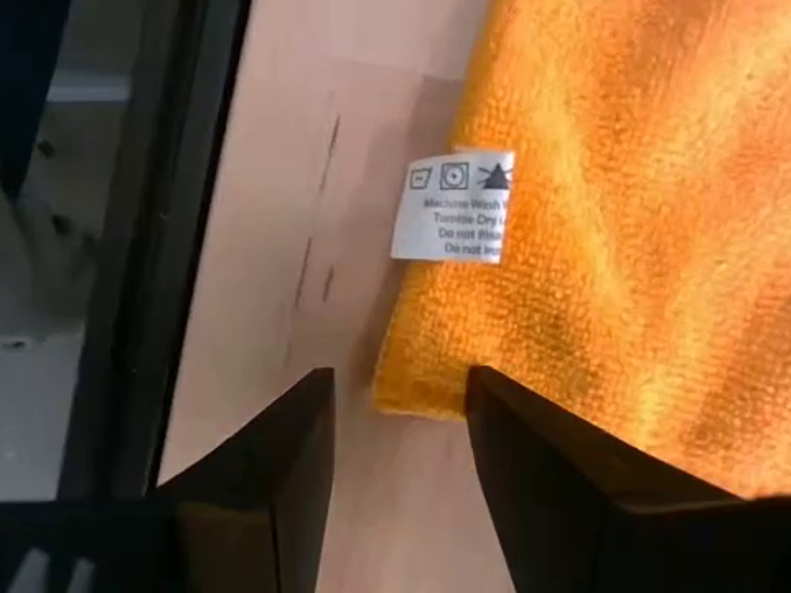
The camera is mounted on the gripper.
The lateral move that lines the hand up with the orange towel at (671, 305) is 4.9 cm to the right.
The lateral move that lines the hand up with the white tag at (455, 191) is 0.7 cm to the right.
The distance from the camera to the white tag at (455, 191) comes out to 10.0 cm.
